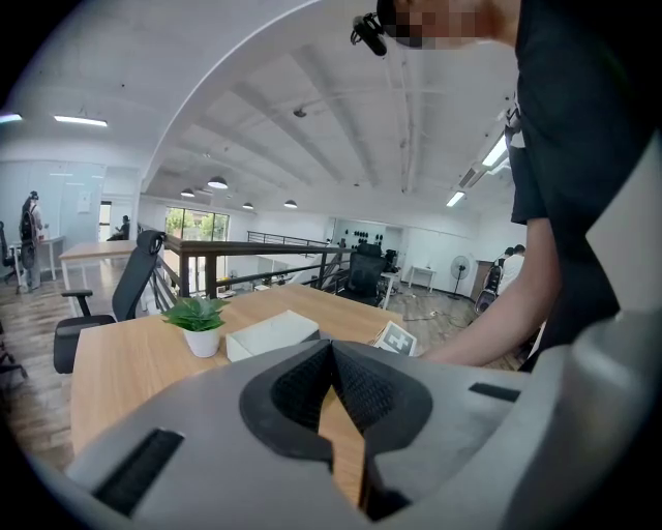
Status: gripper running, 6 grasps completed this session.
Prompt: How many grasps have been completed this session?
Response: 6 grasps have been completed this session.

Prompt: Which is nearer in depth, the white pot @ (202, 342) or point (409, 249)?
Response: white pot @ (202, 342)

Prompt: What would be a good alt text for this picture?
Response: A gripper's view of a wooden desk with a potted plant in a bright open office, with a person standing beside it.

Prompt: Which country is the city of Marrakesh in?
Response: Morocco

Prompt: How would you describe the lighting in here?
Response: Bright, with daylight and ceiling lights

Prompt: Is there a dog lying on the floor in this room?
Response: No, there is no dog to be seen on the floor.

Prompt: Say whether point (414, 314) is located less than 6 m from the camera that shot this. Reply YES or NO.
Response: YES

Prompt: In this picture, how far from the camera is point (343, 214)? Use m. Number only.
Response: 5.41

Prompt: Tell me how far it is between point (343, 214) and the white pot @ (202, 342). Use m. Number only.
Response: 5.53

